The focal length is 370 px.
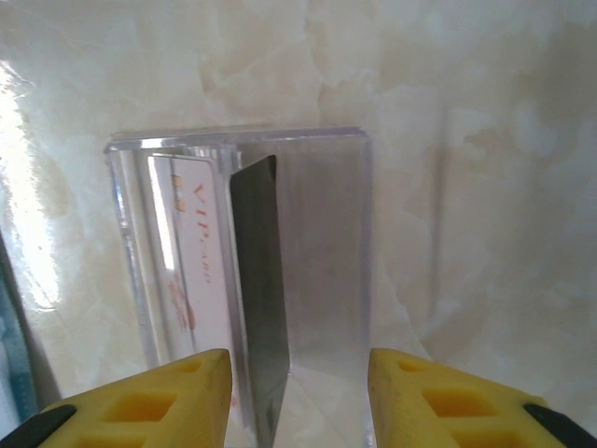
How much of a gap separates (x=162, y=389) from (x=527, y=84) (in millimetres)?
169

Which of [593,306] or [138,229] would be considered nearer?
[138,229]

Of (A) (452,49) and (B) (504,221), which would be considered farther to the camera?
(B) (504,221)

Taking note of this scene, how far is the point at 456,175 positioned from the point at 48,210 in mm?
166

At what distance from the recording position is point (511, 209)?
6.41 inches

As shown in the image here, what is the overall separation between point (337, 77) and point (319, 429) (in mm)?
165

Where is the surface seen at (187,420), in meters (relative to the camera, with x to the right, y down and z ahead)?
(-0.019, 0.032, 0.061)

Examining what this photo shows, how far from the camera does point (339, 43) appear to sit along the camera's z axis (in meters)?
0.137

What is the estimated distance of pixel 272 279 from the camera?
0.142 metres

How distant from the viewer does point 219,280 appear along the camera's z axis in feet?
0.349

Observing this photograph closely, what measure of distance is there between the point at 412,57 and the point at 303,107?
47mm

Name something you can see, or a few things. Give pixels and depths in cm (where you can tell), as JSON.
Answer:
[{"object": "dark card", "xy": [261, 280]}, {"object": "pale card", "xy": [195, 267], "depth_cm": 11.7}, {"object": "clear tray", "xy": [232, 135]}]

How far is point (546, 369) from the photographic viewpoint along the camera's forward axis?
0.190 m

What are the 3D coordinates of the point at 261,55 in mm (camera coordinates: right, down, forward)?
(-14, -64, 135)

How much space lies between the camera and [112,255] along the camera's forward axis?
0.489 feet

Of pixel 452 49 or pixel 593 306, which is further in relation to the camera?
pixel 593 306

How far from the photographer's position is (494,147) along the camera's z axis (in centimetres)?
15.4

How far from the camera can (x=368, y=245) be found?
0.525 ft
